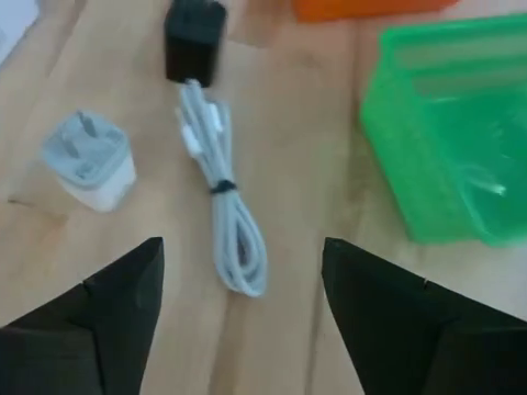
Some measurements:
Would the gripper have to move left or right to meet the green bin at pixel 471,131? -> right
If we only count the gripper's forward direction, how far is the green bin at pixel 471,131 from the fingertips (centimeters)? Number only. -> 12.9
